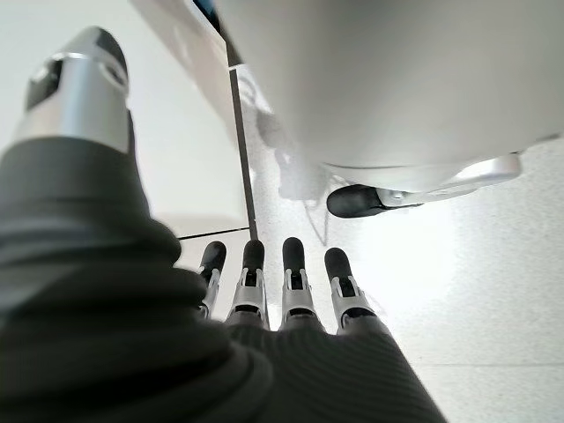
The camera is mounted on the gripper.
Taking depth into account, what's the distance between the point at column 283, row 216 and the point at column 365, row 223? Round it.
Answer: Around 7 in.
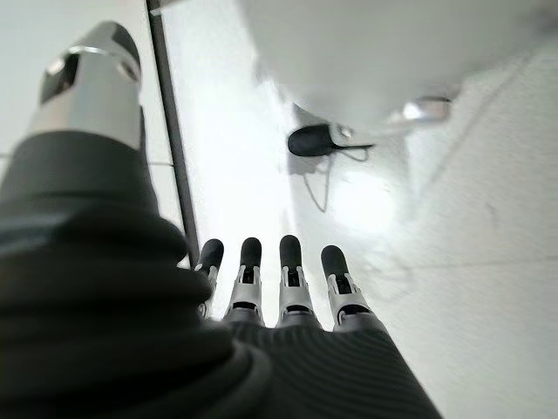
Taking depth into account, what's the distance between the point at column 207, row 227 and the point at column 422, row 298? Round it.
Answer: Around 19 in.
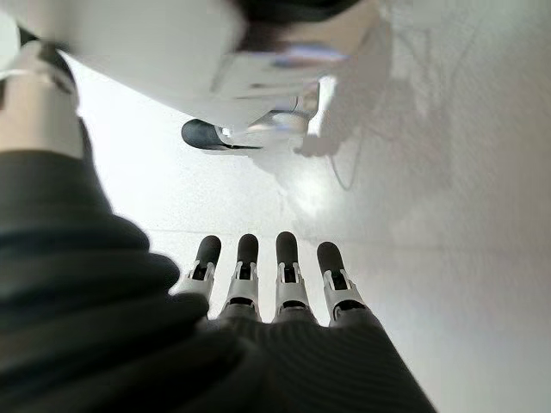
Taking depth into account, what's the distance between the point at column 184, row 193 and the point at column 417, row 111? Round it.
Answer: Around 22 in.
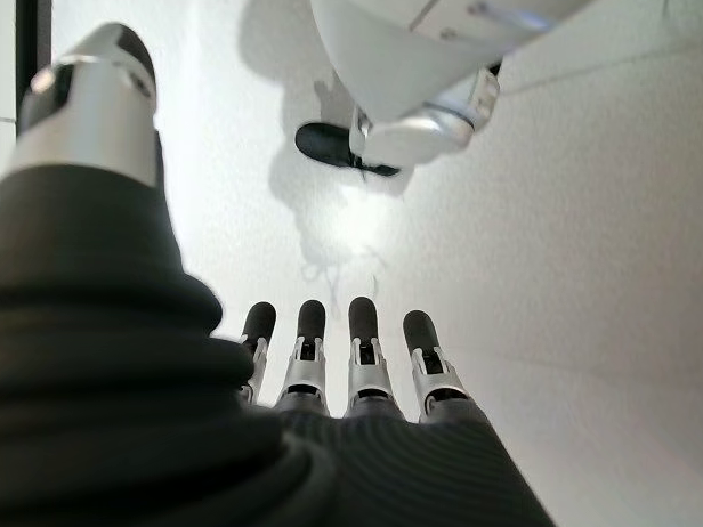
Taking depth into account, what's the distance between the point at column 600, row 183 and the point at column 633, row 14? Round it.
Answer: Around 10 in.
